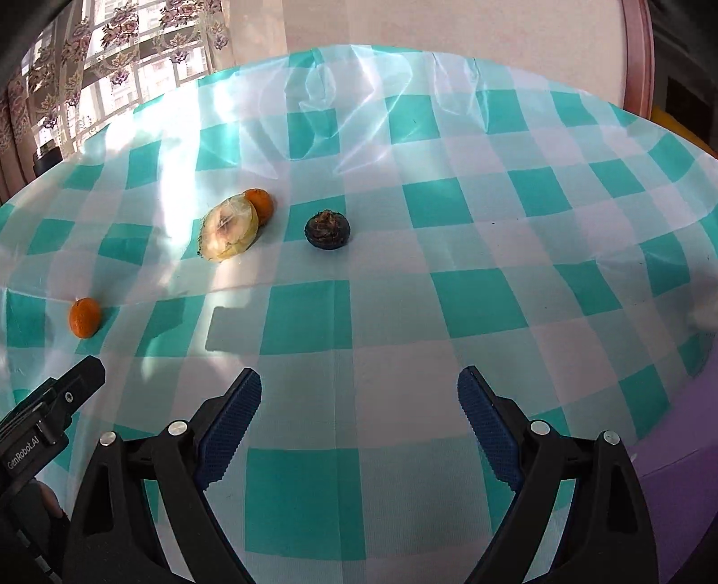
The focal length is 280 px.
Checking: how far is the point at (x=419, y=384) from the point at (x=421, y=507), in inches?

2.5 inches

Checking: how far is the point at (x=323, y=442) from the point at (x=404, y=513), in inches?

2.0 inches

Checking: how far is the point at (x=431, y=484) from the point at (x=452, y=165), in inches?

10.7 inches

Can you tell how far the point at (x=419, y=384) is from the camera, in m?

0.137 meters

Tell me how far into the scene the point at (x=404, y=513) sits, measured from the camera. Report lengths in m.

0.093 meters

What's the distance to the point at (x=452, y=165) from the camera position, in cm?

24.9 centimeters

